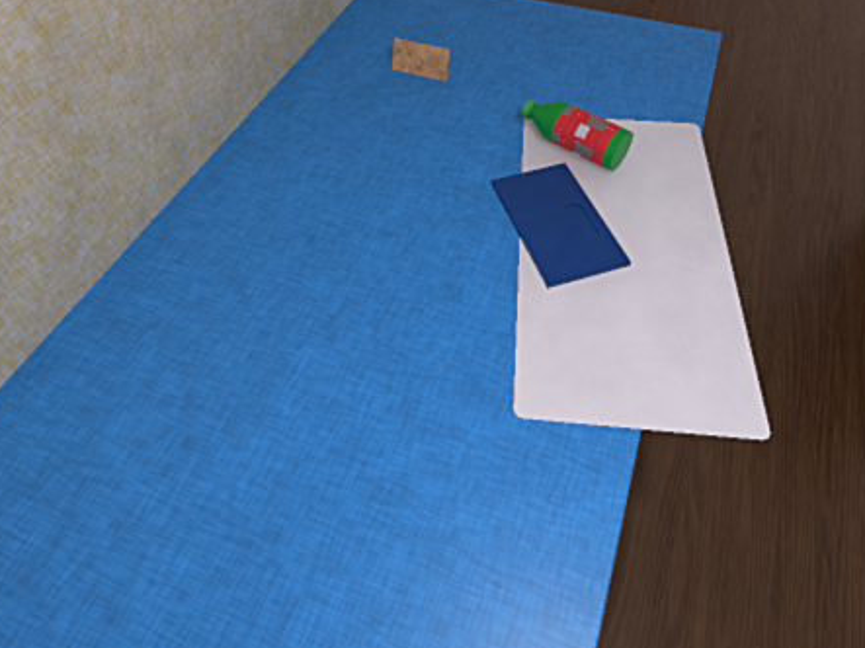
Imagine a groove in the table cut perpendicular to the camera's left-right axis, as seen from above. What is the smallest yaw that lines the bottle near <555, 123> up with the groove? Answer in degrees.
48

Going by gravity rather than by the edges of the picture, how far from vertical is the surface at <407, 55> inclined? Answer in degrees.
20

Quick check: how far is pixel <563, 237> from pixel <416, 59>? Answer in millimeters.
473

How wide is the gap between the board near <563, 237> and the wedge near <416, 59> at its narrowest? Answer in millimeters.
278

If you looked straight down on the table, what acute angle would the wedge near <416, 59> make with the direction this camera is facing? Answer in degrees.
66

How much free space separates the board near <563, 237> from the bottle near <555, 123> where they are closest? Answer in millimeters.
22

